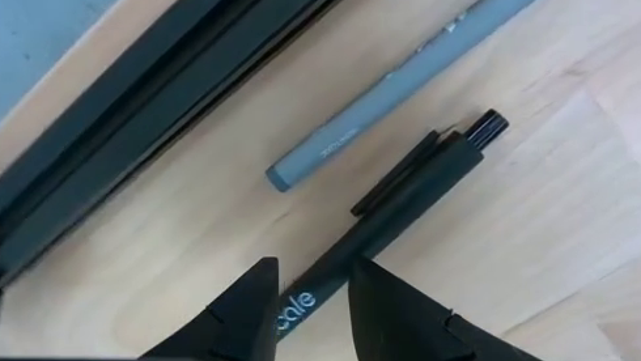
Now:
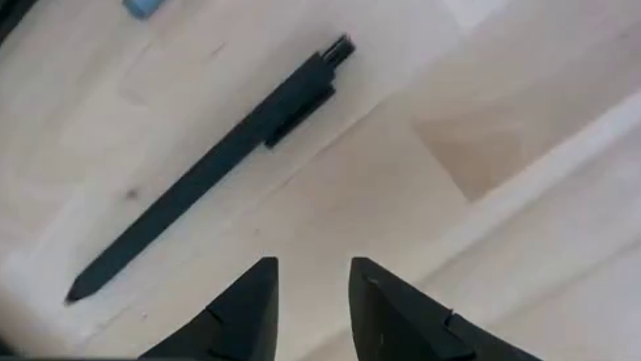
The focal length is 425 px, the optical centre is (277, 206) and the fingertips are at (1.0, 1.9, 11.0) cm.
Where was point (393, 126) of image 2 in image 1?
[581, 326]
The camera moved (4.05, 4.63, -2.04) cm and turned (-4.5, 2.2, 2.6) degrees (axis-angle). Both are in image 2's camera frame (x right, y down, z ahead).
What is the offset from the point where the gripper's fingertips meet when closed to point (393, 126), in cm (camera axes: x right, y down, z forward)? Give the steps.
In image 1: (581, 326)
Lens distortion: small
With the camera's turn undone = (581, 326) rotated by (4.5, -2.2, -2.6) degrees = (556, 275)
Disparity in x = 556 - 393 = 163 px
Pixels from centre = 556 - 277 = 279 px
Depth = (focal length × move right - pixels from centre × move ahead) / disparity = (425 × 4.05 - 279 × (-2.04)) / 163 = (1721.25 - (-569.16)) / 163 = 2290.41 / 163 = 14.1 cm
Right of the camera = (x - centre x) × depth / focal length = (393 - 277) × 14.1 / 425 = 3.8 cm
Down from the camera = (y - centre y) × depth / focal length = (126 - 206) × 14.1 / 425 = -2.7 cm
From the fingertips = (right, down, depth) - fingertips = (3.8, -2.7, 14.1) - (1.0, 1.9, 11.0) = (2.8, -4.6, 3.1) cm
Between the fingers? no
